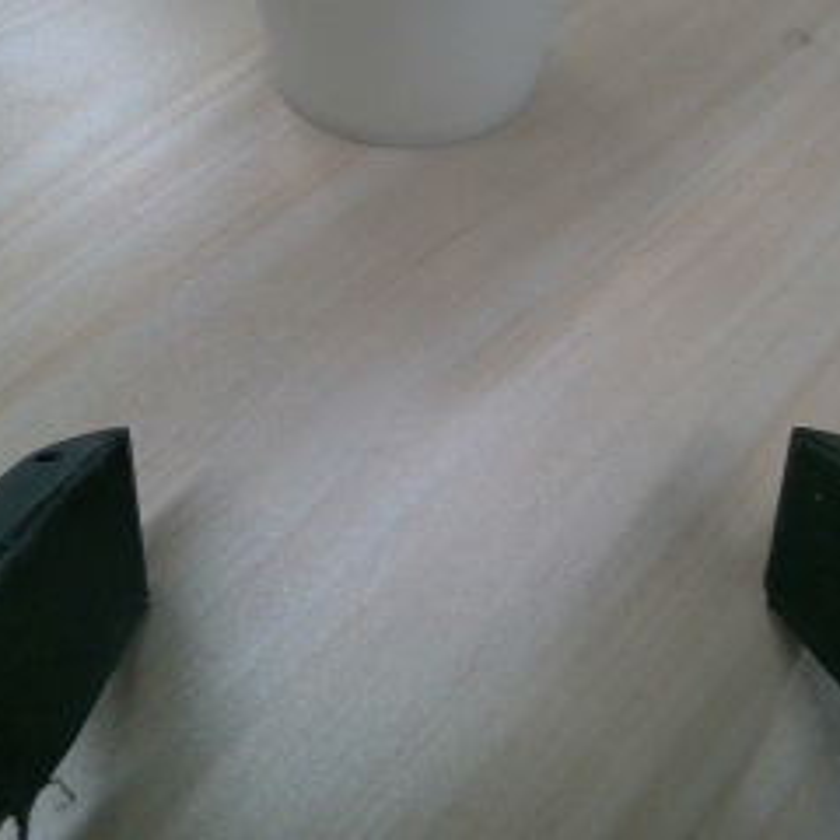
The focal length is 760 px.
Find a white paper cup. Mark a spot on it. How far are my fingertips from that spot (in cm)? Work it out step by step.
Where the fingertips would meet: at (446, 470), depth ≈ 11.4 cm
White paper cup: at (411, 64), depth ≈ 13.3 cm
Ahead = object depth - fingertip depth = 13.3 - 11.4 = 1.9 cm
Right of the fingertips ≈ -0.4 cm
Down from the fingertips ≈ -7.0 cm
Total distance = √(ahead² + right² + down²) = √(1.9² + (-0.4)² + (-7.0)²) = 7.3 cm
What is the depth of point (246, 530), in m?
0.11
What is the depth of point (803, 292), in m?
0.13
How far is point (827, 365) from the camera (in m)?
0.12
